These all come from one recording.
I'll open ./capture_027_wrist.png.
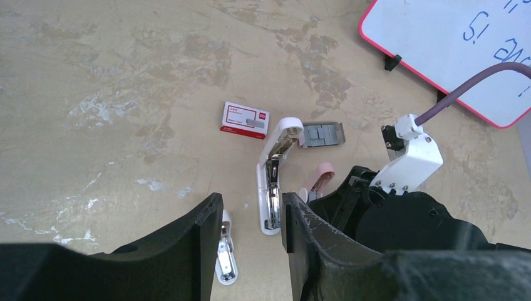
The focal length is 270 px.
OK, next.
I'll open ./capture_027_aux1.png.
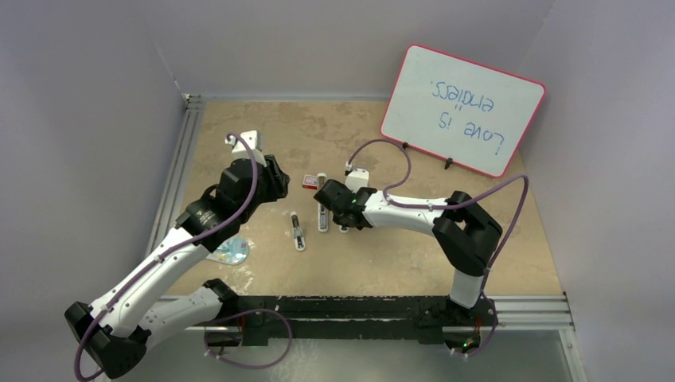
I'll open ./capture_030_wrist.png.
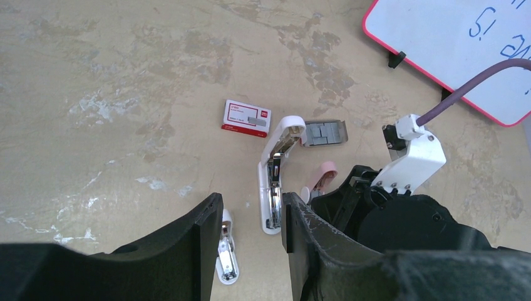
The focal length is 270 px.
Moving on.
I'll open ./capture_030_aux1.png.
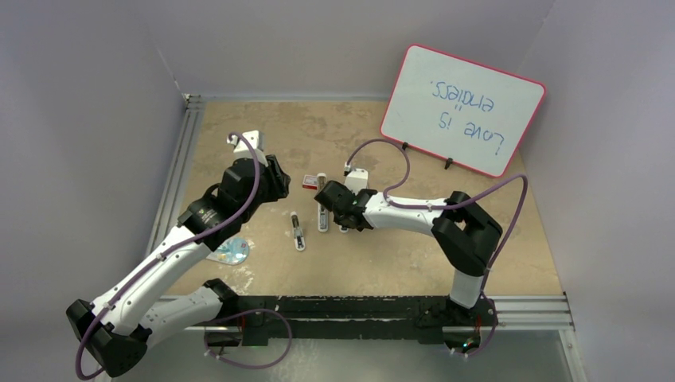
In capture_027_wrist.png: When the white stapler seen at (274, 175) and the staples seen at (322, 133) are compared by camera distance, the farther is the staples.
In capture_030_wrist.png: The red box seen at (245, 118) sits 38.9 cm from the camera.
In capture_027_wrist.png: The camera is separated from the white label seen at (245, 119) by 39.4 cm.
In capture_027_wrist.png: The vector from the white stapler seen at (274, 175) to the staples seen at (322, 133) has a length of 12.6 cm.
